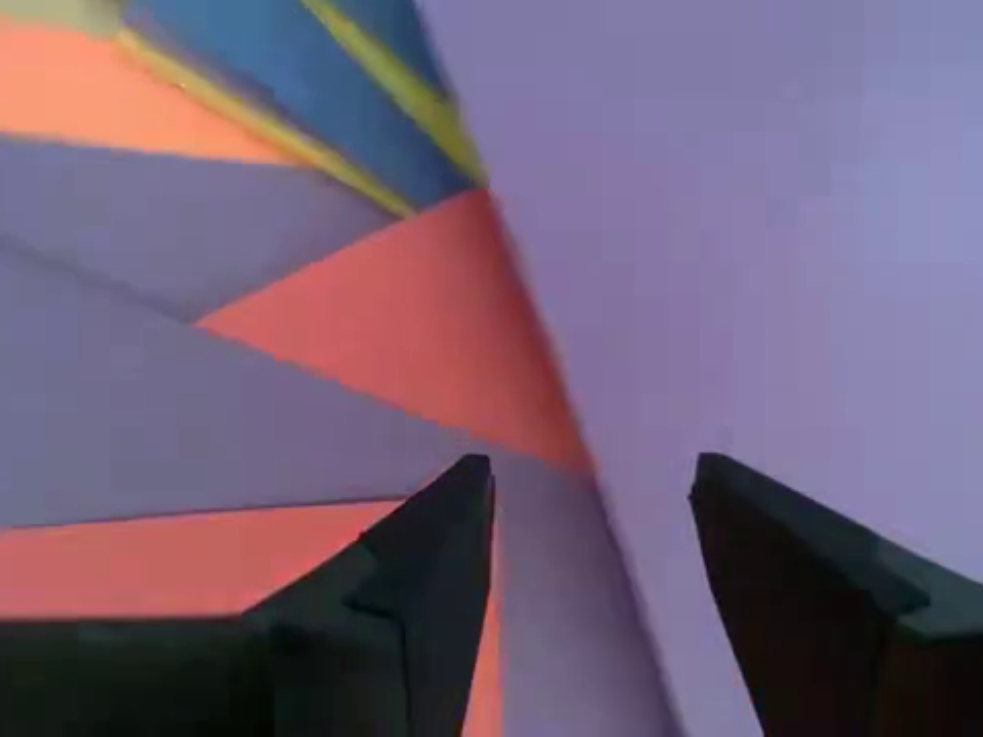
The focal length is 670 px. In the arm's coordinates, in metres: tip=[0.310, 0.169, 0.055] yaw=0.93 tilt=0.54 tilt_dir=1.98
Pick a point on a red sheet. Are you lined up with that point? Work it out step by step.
Red sheet: at (416, 326)
Spot straight below the gripper: (521, 478)
Offset right in the picture ~ -0.026 m
Offset up in the picture ~ 0.034 m
Picture right, in the arm's axes = (cos(yaw), sin(yaw)) = (cos(0.93), sin(0.93)) = (0.598, 0.802)
Picture up, in the arm's axes = (-sin(yaw), cos(yaw)) = (-0.802, 0.598)
Move = offset right * picture right + offset up * picture up = -0.026 * (0.598, 0.802) + 0.034 * (-0.802, 0.598) = (-0.043, -0.001) m
New position = tip + move = (0.310, 0.169) + (-0.043, -0.001) = (0.267, 0.168) m
Distance to move = sqrt((-0.043)**2 + (-0.001)**2) = 0.043 m
Lined up (within 0.02 m)? 0.043 >= 0.02, so no
